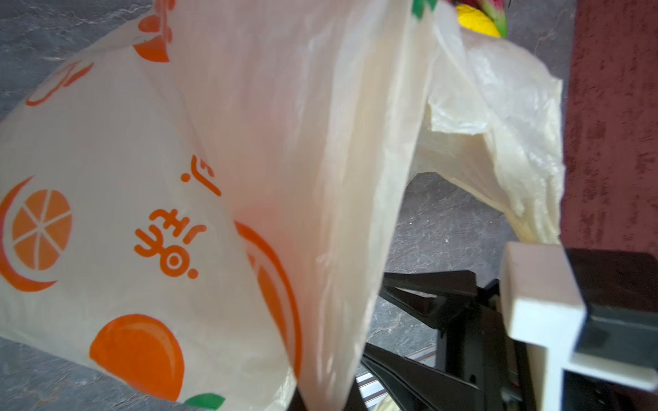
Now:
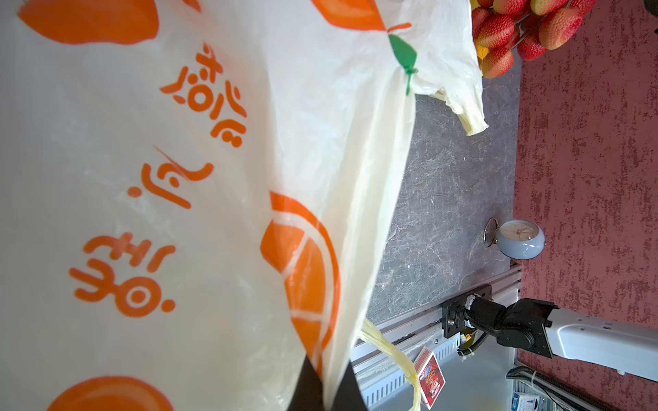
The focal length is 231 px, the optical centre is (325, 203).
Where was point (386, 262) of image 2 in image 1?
[392, 307]
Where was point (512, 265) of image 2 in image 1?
hidden
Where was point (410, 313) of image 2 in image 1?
[422, 352]
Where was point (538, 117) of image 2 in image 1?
[593, 125]
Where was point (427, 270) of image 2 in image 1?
hidden
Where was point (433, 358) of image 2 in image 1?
hidden
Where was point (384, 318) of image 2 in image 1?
hidden
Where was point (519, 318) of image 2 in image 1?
moved
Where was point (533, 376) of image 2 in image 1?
out of view
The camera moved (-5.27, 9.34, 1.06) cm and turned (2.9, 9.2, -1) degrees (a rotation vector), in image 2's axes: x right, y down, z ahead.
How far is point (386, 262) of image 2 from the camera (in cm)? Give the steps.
Match in image 1: (392, 307)
Lens distortion: small, but non-square pixels can throw off triangulation
Estimated depth ≈ 38.0 cm
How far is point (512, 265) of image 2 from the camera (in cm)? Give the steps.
Match in image 1: hidden, so can't triangulate
Estimated depth ≈ 68.0 cm
